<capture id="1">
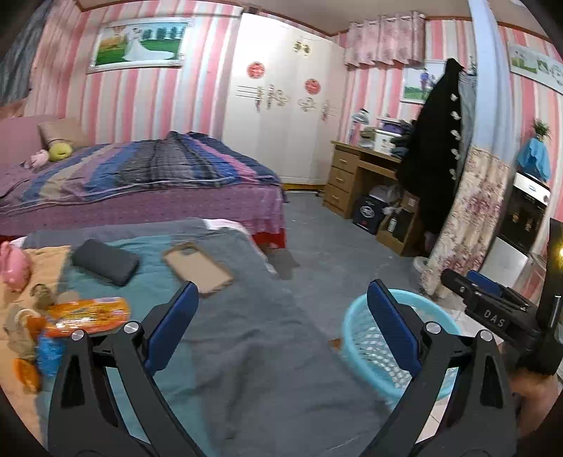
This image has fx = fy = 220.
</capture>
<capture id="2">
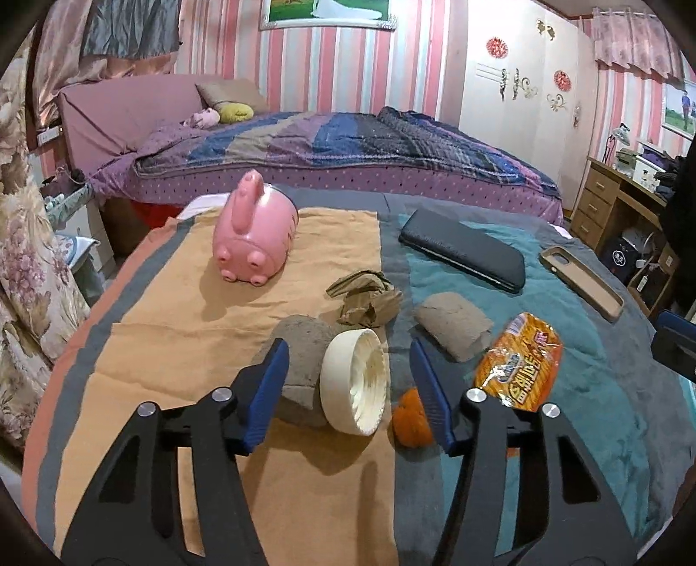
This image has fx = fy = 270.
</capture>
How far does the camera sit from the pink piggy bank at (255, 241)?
Around 8.1 inches.
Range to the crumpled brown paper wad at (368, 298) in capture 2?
7.7 inches from the camera.
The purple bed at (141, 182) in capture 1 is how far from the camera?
It's about 30.7 inches away.
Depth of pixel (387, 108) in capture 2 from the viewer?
That's 86.2 inches.
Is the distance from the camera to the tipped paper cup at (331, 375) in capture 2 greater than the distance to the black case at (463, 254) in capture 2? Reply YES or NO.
NO
